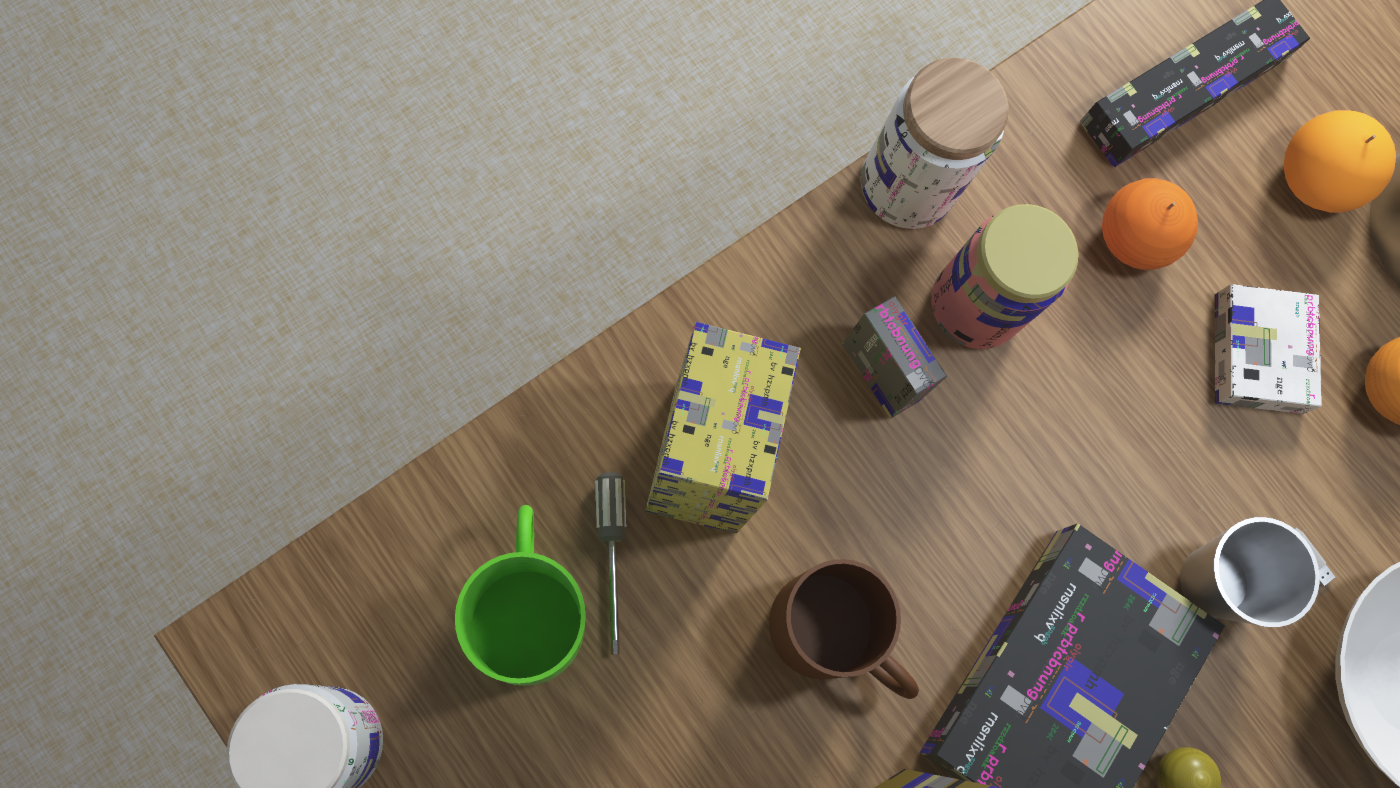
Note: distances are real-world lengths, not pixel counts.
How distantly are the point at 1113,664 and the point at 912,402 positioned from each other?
230mm

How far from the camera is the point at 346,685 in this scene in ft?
2.92

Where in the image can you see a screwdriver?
[611, 535]

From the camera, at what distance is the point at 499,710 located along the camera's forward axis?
89.4cm

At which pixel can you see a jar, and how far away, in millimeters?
(305, 739), 753 millimeters

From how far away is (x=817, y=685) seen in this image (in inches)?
36.16

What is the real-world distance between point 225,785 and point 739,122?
118.6cm

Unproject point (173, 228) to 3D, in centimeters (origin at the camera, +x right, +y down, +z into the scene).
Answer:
(-75.7, -23.8, 184.7)

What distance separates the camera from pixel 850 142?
6.487 ft

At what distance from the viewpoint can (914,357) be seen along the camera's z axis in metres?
0.90

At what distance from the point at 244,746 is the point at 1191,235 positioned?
74.8 cm

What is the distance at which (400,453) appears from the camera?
1.80 metres

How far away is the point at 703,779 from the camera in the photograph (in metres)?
0.90

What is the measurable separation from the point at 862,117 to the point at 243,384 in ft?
3.29

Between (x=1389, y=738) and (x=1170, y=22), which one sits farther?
(x=1170, y=22)

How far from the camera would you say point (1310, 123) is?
3.308 ft

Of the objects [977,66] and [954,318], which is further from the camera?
[954,318]

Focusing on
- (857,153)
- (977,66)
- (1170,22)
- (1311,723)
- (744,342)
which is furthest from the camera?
(857,153)

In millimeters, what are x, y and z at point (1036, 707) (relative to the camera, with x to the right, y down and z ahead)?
(232, 216, 885)
